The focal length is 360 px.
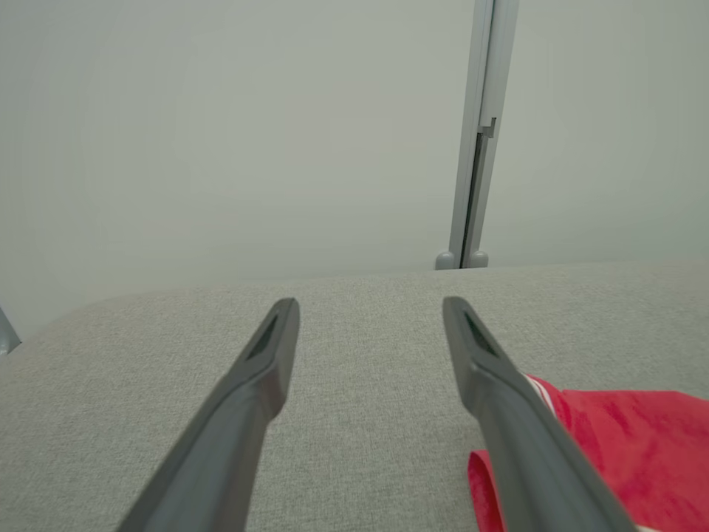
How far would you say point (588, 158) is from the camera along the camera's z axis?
0.679 meters

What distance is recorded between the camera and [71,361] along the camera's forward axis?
31.7 centimetres

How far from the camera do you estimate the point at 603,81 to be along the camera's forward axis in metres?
0.619

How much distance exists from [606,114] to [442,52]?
33.6cm

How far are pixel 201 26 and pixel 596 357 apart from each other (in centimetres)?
68.7

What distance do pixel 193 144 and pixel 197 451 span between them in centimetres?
68.6

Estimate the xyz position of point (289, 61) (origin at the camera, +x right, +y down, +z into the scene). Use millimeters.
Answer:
(-105, -331, 601)

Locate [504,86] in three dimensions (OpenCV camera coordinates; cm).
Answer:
(26.3, -31.7, 62.4)

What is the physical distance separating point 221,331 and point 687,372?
1.266 feet

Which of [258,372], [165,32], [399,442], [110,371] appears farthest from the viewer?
[165,32]

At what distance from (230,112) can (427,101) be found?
0.337 m

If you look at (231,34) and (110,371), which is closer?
(110,371)

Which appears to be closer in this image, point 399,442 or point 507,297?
point 399,442

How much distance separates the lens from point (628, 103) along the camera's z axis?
0.635 m

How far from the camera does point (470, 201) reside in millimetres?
733

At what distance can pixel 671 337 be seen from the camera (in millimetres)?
286

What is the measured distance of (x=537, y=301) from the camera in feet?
1.148

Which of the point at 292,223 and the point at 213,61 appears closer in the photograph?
the point at 213,61

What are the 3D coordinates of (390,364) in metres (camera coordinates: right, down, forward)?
(0.028, 0.077, 0.276)

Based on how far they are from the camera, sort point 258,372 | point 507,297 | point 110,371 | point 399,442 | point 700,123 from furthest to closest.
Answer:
point 700,123, point 507,297, point 110,371, point 399,442, point 258,372

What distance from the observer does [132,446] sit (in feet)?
0.745

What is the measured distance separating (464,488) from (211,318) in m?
0.272

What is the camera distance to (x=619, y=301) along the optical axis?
34.3 centimetres
